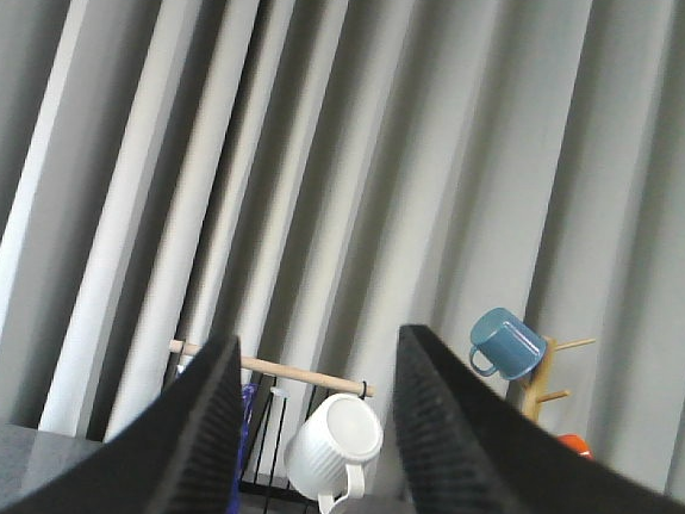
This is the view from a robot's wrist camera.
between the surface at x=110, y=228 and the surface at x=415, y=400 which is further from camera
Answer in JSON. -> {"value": "surface at x=110, y=228"}
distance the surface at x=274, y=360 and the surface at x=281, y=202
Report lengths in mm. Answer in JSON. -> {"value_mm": 234}
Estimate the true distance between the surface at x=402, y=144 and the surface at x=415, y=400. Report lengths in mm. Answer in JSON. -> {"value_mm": 811}
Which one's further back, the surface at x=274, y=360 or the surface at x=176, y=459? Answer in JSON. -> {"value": "surface at x=274, y=360"}
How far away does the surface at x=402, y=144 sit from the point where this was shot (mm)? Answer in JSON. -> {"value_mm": 890}
